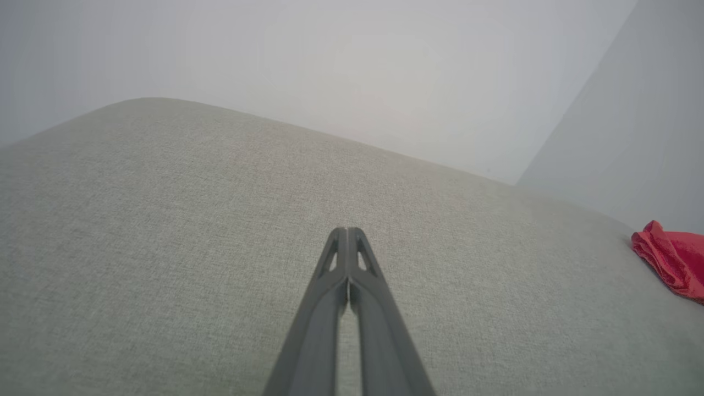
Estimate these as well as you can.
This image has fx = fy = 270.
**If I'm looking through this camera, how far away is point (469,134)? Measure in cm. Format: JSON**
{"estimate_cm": 70.9}

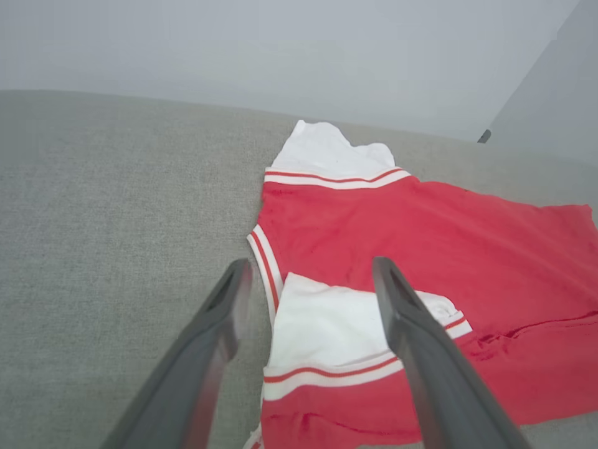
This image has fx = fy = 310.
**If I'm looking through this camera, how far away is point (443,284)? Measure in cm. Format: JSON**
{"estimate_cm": 26.1}

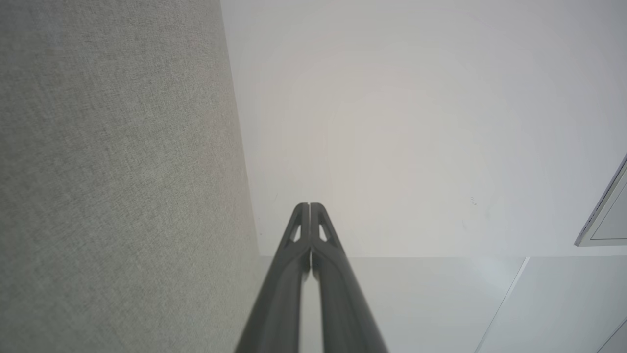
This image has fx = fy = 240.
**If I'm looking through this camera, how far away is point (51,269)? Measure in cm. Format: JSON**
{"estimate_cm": 11.9}

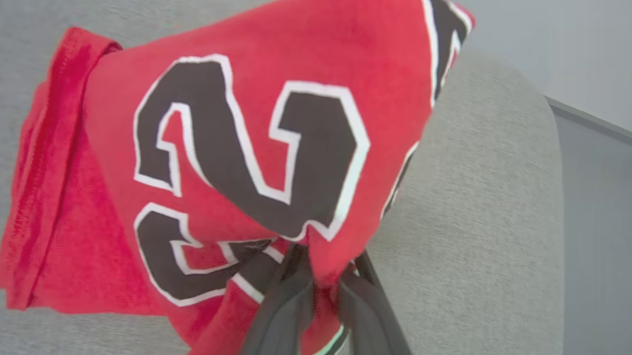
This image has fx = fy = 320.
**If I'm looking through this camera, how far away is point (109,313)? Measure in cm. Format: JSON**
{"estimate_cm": 19.1}

